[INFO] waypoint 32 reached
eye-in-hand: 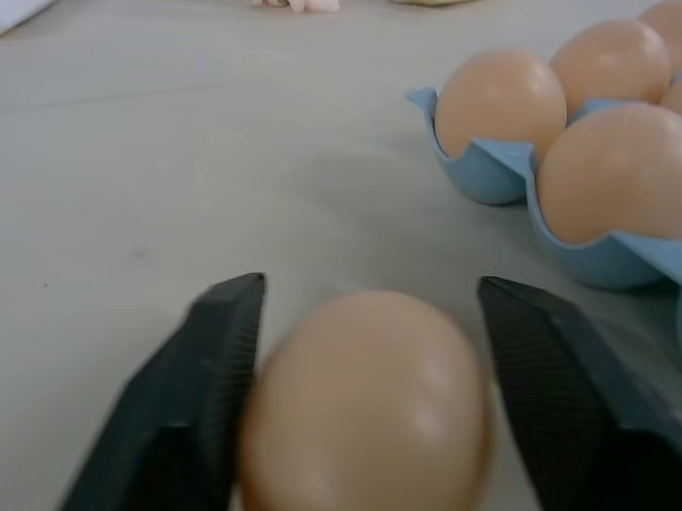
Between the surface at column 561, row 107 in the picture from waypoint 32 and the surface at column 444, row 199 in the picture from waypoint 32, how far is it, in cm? 4.5
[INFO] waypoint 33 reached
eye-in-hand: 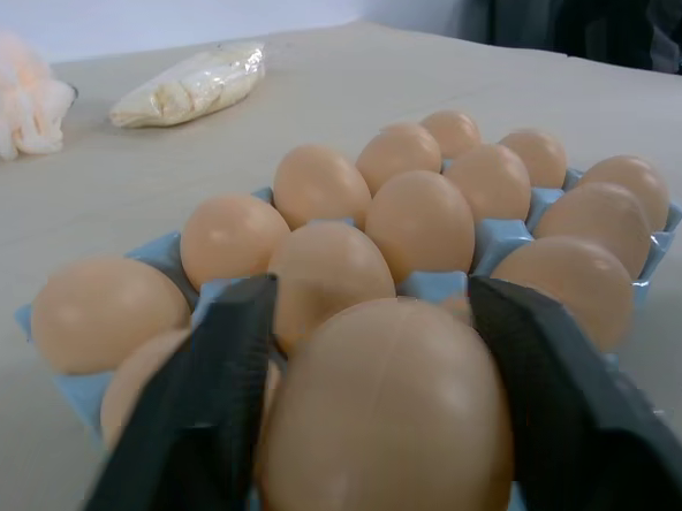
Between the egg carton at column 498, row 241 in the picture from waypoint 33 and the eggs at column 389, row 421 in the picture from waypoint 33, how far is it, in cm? 11.4
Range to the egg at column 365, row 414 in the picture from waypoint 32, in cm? 6.8
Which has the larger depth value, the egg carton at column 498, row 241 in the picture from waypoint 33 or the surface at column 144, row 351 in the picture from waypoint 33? egg carton at column 498, row 241 in the picture from waypoint 33
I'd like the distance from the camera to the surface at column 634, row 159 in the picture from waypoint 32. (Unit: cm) 9.7
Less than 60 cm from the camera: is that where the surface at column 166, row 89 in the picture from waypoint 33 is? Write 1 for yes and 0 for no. 1
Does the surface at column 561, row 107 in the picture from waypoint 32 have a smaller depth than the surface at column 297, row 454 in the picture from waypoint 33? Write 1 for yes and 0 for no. 0
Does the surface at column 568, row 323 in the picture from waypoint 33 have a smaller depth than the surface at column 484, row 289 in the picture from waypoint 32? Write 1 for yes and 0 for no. 1
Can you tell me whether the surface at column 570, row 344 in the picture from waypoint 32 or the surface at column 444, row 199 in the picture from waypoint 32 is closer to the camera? surface at column 570, row 344 in the picture from waypoint 32
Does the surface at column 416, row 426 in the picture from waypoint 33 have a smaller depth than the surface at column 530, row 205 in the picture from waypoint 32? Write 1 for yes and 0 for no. 1
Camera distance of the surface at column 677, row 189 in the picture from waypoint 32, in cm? 9.7
